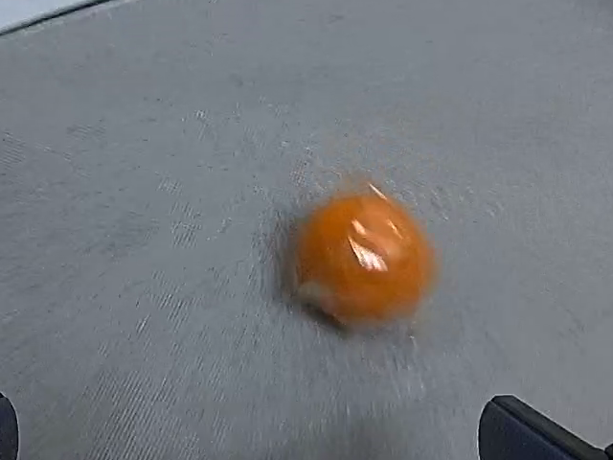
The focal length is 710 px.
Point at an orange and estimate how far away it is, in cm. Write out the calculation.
Position in the image: (361, 252)
Endpoints: (293, 271), (429, 244)
Size in pixels = √((429 − 293)² + (271 − 244)²) = 139 px
True size ≈ 3.9 cm
Depth = focal length × true size / size in pixels = 710 × 3.9 / 139 = 19.9 cm
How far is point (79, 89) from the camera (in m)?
0.26
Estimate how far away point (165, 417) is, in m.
0.19
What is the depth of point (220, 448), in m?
0.19
